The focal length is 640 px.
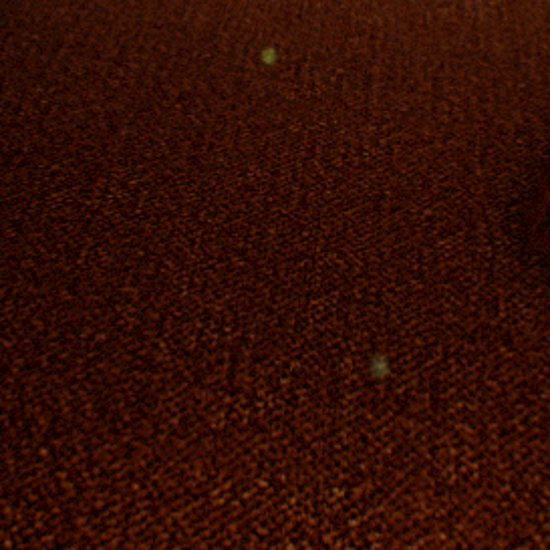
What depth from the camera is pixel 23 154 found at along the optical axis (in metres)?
1.96

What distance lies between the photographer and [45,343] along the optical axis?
1614 mm

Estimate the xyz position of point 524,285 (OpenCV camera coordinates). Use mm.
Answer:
(656, 19, 1664)

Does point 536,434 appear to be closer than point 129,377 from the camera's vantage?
Yes

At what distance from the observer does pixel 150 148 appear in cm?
196

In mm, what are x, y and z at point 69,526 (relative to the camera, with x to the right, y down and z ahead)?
(-403, 488, 1394)

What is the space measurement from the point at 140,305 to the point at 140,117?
689 mm

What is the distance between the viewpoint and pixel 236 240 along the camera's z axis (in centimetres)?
176

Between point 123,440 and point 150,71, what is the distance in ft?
4.11

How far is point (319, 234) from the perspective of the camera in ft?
5.80

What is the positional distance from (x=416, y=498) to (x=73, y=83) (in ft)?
5.37

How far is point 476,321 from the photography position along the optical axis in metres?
1.61

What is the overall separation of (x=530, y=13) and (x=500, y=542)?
1898 mm

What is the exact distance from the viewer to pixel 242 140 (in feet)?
6.47

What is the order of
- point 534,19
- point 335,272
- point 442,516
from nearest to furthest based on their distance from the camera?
point 442,516
point 335,272
point 534,19

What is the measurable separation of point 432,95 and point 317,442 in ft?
3.98

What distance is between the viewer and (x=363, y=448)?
1.46 metres

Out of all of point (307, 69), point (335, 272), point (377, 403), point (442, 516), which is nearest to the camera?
point (442, 516)

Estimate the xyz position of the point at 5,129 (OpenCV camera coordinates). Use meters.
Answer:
(-0.83, -0.46, 2.02)

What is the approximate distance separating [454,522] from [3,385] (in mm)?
1033

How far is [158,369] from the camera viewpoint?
157cm

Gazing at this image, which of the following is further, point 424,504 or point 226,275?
point 226,275

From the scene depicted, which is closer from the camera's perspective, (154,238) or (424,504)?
(424,504)
